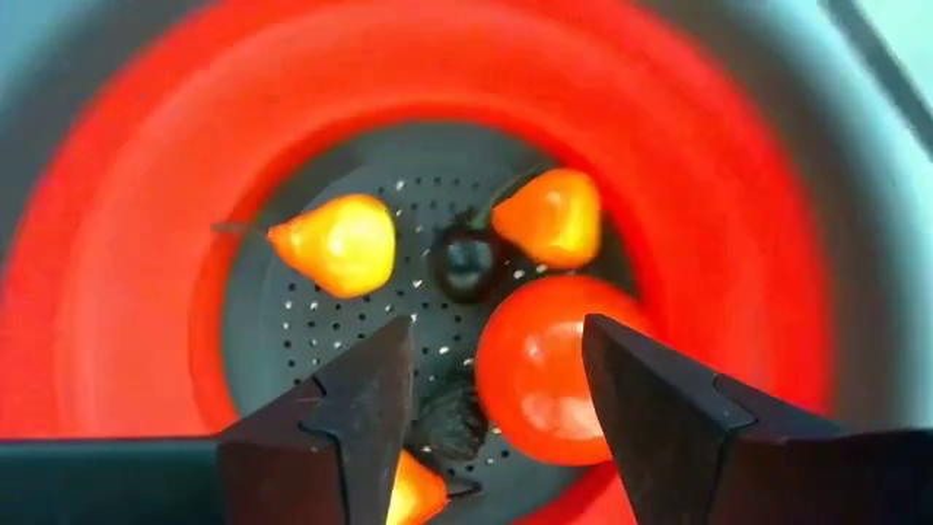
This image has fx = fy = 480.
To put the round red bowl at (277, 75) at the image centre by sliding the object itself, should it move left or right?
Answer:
right
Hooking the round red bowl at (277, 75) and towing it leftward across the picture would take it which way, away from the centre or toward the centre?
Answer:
away from the centre
